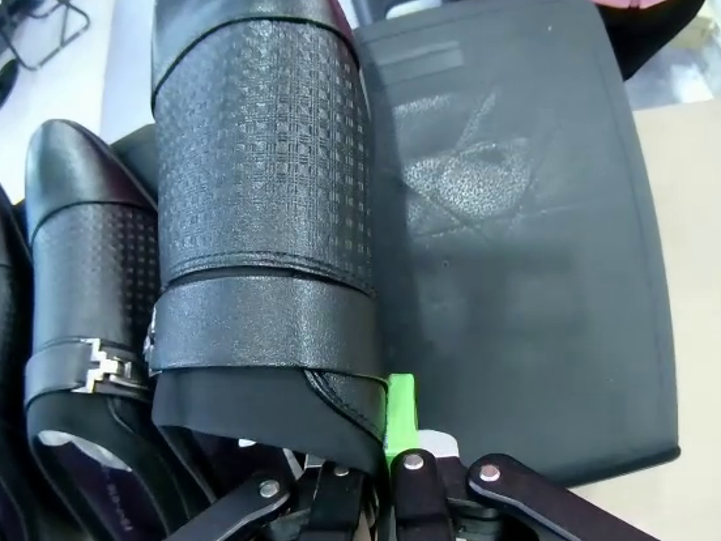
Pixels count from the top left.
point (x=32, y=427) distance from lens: 167 millimeters
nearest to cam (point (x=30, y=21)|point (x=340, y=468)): point (x=340, y=468)
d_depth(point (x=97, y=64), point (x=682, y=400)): 1443 millimeters
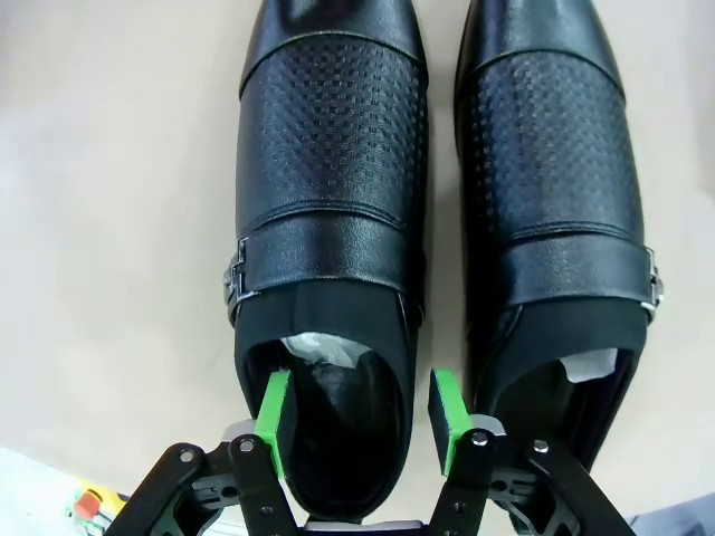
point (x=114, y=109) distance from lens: 197 millimeters
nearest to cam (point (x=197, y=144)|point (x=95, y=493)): point (x=197, y=144)
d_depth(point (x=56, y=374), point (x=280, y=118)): 136 millimeters
